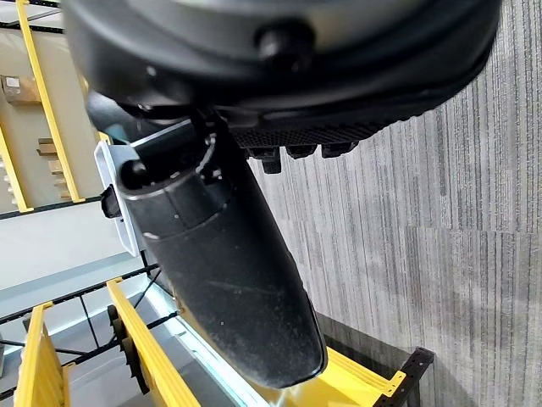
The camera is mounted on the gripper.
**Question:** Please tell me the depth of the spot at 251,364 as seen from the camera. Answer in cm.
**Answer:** 10.3cm or so.

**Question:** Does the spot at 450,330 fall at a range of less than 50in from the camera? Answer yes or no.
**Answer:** Yes

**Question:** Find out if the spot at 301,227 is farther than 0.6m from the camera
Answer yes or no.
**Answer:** Yes

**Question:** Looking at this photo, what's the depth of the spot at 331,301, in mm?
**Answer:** Depth: 983mm.

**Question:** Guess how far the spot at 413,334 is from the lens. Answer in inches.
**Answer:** It's roughly 29.2in from the lens.

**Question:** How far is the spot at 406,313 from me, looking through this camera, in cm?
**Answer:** The camera is 74.5cm from the spot at 406,313.

